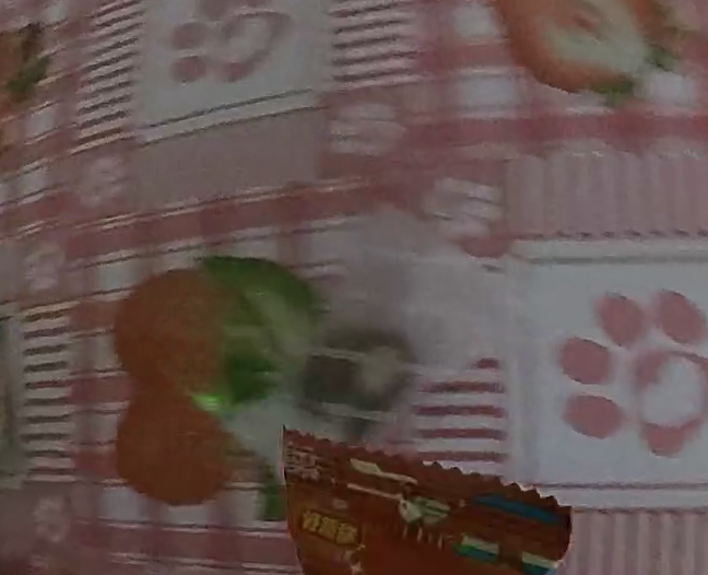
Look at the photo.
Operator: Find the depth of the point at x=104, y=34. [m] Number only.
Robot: 0.241
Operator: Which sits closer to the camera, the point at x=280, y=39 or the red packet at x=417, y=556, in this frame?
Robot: red packet at x=417, y=556
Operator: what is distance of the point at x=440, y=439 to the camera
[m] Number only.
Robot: 0.182
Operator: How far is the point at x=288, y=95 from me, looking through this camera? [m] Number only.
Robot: 0.210
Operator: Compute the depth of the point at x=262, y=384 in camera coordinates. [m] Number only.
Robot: 0.200
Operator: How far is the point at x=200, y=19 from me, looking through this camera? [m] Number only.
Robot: 0.226
